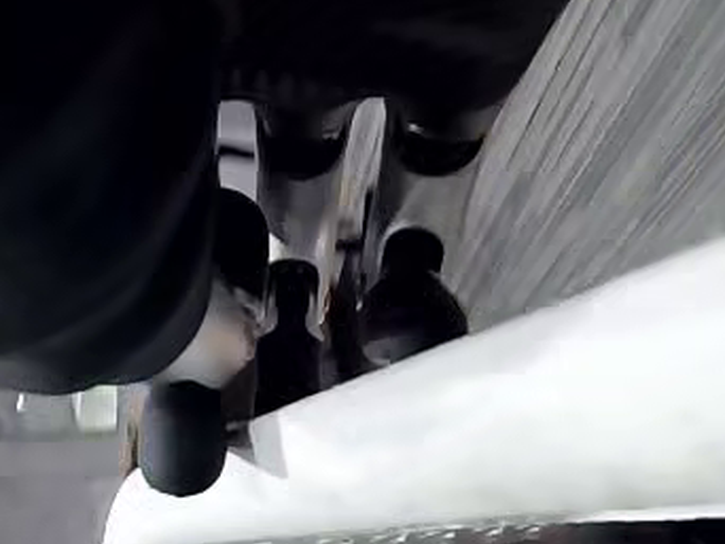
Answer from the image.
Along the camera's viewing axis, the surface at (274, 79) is 7.3 cm out.
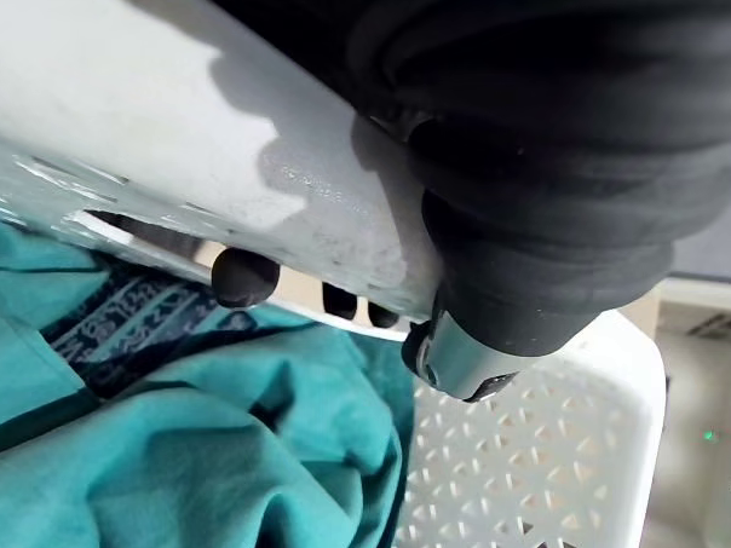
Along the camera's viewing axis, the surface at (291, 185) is 6.6 cm out.
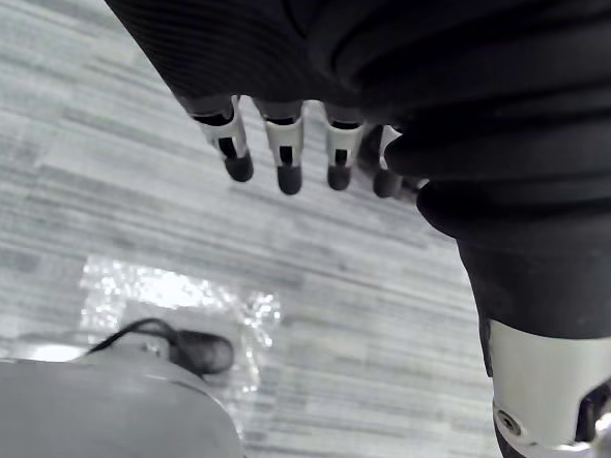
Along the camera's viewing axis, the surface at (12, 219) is 52.6 cm out.
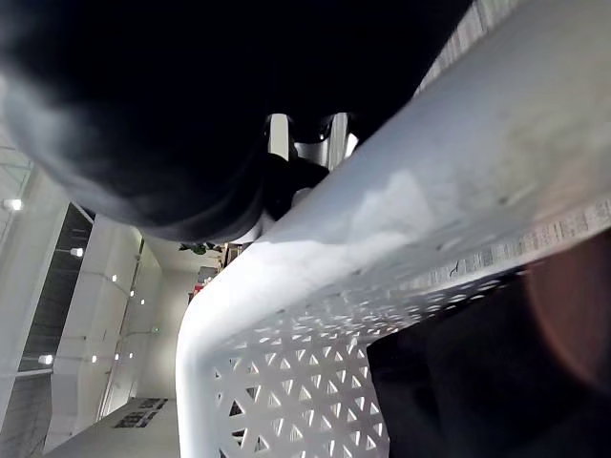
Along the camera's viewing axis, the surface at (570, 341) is 10.0 cm out.
